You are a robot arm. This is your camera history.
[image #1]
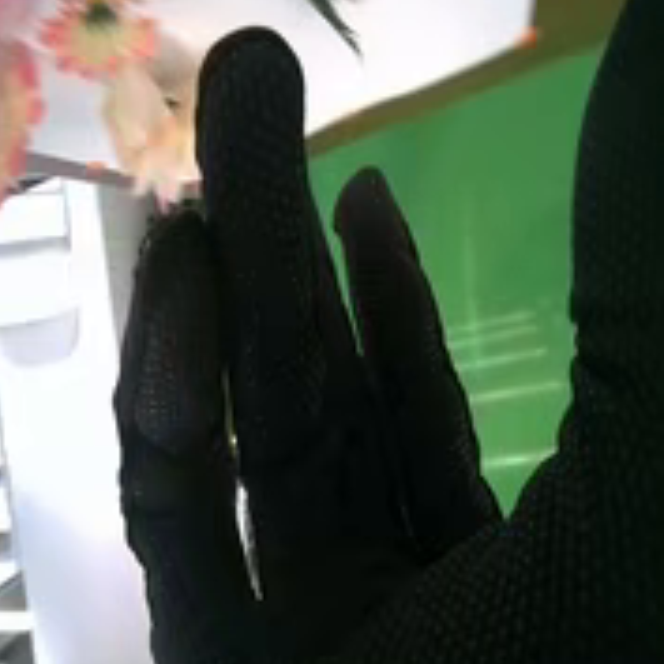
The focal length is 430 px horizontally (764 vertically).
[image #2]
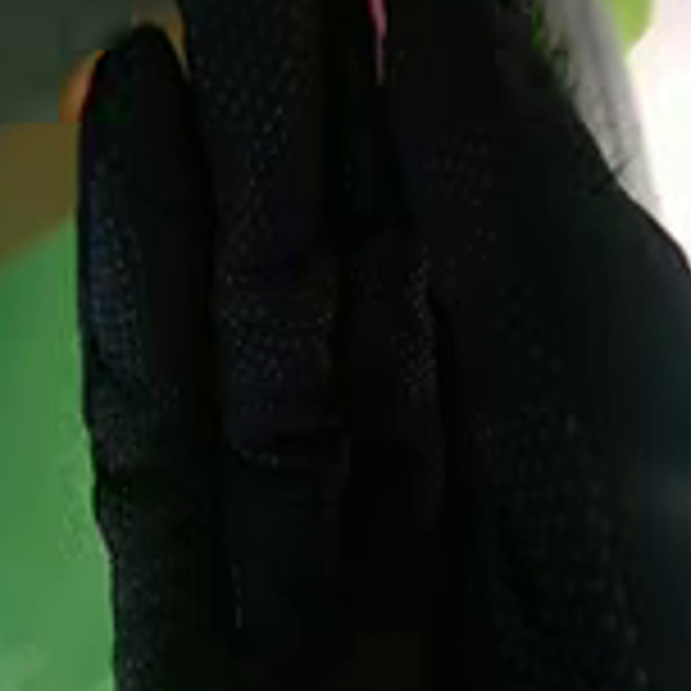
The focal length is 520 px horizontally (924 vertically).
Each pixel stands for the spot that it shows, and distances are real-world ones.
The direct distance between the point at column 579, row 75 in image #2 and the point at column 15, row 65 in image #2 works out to 3.07 m.
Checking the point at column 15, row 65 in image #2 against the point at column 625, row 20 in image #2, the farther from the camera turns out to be the point at column 625, row 20 in image #2.
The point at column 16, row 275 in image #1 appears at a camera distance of 2.76 m.
